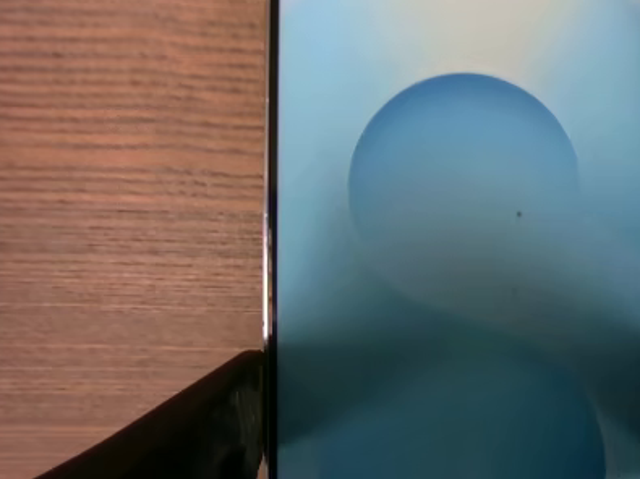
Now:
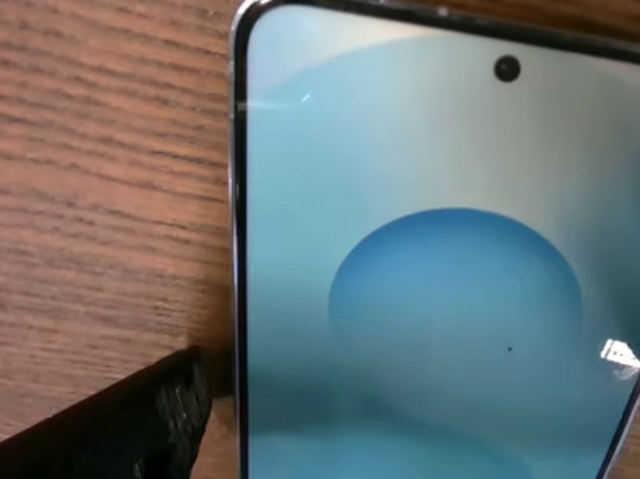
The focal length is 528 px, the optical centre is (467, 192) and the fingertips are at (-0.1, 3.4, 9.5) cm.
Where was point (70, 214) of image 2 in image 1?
[189, 180]
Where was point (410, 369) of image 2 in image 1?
[437, 256]
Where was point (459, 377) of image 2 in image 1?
[473, 258]
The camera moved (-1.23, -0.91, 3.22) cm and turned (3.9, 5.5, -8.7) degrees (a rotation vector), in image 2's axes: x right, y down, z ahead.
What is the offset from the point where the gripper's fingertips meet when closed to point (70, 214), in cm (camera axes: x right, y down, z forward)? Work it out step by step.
In image 1: (189, 180)
Lens distortion: small
With the camera's turn undone = (189, 180) rotated by (-3.9, -5.5, 8.7) degrees = (124, 168)
Parallax in x = 124 − 70 = 54 px
Pixels from centre = 124 − 467 = -343 px
Depth = (focal length × move right − pixels from centre × move ahead) / parallax = (528 × (-1.23) − (-343) × 3.22) / 54 = (-649.44 − (-1104.46)) / 54 = 455.02 / 54 = 8.4 cm
Right of the camera = (x − centre x) × depth / focal length = (70 − 467) × 8.4 / 528 = -6.3 cm
Down from the camera = (y − centre y) × depth / focal length = (214 − 192) × 8.4 / 528 = 0.4 cm
From the fingertips = (right, down, depth) − fingertips = (-6.3, 0.4, 8.4) − (-0.1, 3.4, 9.5) = (-6.2, -3.0, -1.1) cm
Would closing now pinch that exact spot? no
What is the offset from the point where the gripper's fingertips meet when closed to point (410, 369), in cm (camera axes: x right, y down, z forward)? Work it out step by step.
In image 1: (437, 256)
Lens distortion: small
With the camera's turn undone = (437, 256) rotated by (-3.9, -5.5, 8.7) degrees = (373, 284)
Parallax in y = 284 − 369 = -85 px
Pixels from centre = 284 − 192 = 92 px
Depth = (focal length × move down − pixels from centre × move ahead) / parallax = (528 × (-0.91) − 92 × 3.22) / (-85) = (-480.48 − 296.24) / (-85) = -776.72 / (-85) = 9.1 cm
Right of the camera = (x − centre x) × depth / focal length = (410 − 467) × 9.1 / 528 = -1.0 cm
Down from the camera = (y − centre y) × depth / focal length = (369 − 192) × 9.1 / 528 = 3.1 cm
From the fingertips = (right, down, depth) − fingertips = (-1.0, 3.1, 9.1) − (-0.1, 3.4, 9.5) = (-0.9, -0.3, -0.4) cm
Would closing now pinch that exact spot? yes
